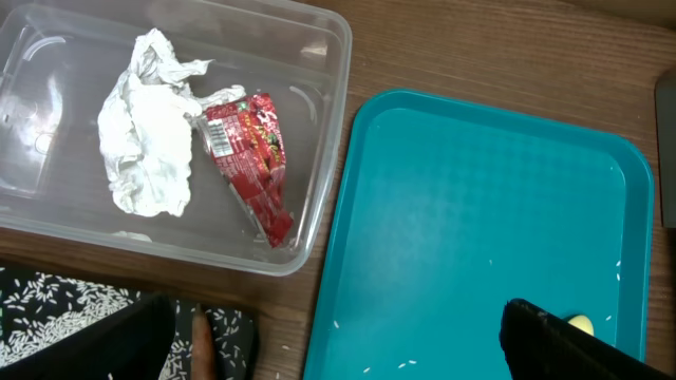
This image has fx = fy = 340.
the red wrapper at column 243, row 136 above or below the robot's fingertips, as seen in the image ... Above.
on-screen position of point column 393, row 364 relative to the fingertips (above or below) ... Below.
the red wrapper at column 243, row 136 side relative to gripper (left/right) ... Left.
